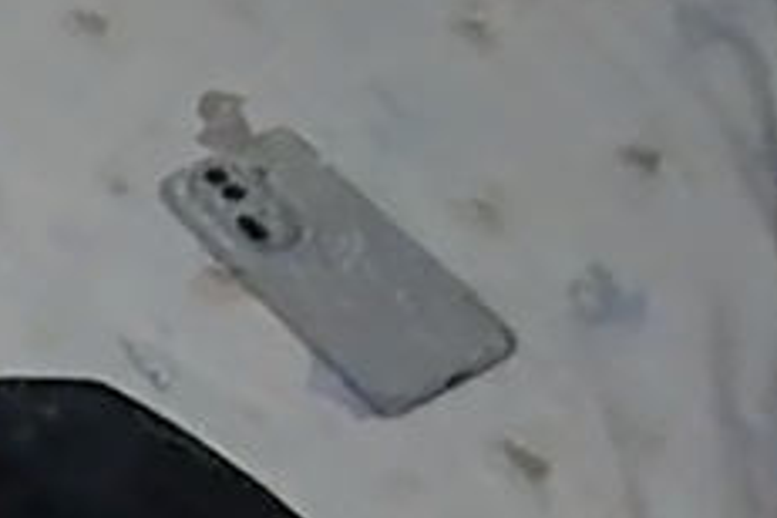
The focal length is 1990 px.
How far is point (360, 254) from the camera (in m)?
0.919
